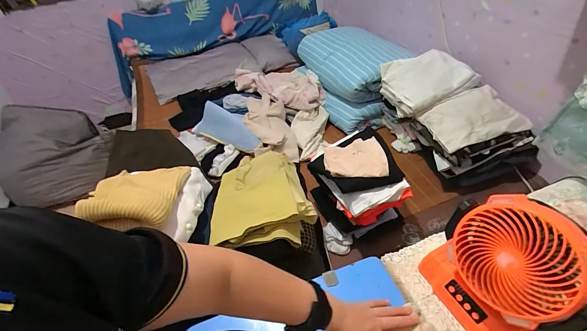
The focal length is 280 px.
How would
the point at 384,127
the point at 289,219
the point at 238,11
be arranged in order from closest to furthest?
the point at 289,219
the point at 384,127
the point at 238,11

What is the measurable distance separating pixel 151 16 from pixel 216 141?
114.5 centimetres

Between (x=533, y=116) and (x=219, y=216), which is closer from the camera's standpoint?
(x=219, y=216)

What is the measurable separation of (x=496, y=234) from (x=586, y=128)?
17.16 inches

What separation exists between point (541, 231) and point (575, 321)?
0.11 meters

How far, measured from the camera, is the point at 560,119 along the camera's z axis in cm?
65.0

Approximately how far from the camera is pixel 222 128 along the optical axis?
1429mm

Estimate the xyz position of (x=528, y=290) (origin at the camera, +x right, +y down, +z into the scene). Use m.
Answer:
(0.311, 0.165, 0.376)

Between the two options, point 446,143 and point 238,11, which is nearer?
point 446,143

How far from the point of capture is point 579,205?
0.62m

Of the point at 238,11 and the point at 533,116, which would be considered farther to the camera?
the point at 238,11

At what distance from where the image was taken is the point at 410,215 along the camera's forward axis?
1.06m

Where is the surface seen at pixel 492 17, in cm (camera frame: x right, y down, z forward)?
(76.0, -56.3, 108.0)

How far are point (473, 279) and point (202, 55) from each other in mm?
2132

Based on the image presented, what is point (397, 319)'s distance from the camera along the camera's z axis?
467 millimetres

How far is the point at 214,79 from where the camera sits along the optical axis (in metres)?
1.95

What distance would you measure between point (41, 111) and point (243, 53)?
1342mm

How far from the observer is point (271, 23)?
84.59 inches

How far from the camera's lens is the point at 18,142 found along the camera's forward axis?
5.392 feet

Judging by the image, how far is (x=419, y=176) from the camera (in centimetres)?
121.6

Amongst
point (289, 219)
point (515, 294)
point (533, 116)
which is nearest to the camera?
point (515, 294)

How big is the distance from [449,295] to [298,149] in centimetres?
93.8

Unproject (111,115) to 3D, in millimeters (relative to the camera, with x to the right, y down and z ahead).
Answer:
(-1466, -404, 2287)
